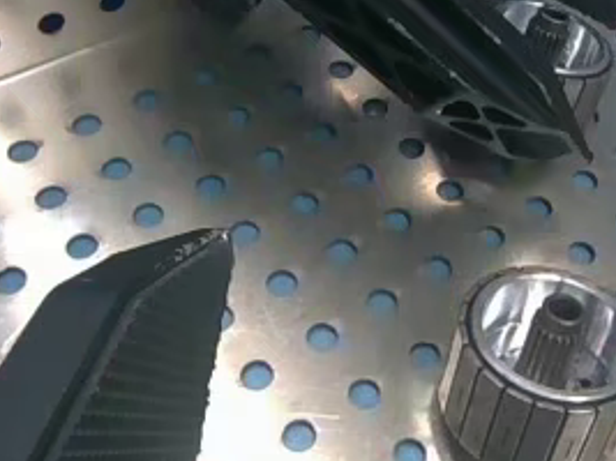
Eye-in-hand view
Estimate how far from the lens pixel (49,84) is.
Somewhere near 23 cm.
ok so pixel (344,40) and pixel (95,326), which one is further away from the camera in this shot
That's pixel (344,40).
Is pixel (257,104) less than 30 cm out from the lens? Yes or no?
Yes.
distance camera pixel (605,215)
That's 22 cm.
